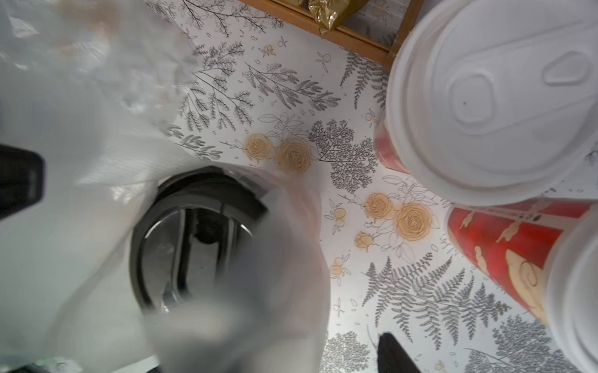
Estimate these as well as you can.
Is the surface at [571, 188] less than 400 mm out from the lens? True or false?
true

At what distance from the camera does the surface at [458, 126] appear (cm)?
about 10.7 cm

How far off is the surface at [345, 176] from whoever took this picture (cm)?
about 28.9 cm

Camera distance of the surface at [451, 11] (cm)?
about 11.1 cm

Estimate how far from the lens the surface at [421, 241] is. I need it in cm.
about 28.1 cm

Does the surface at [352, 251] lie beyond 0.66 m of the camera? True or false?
false

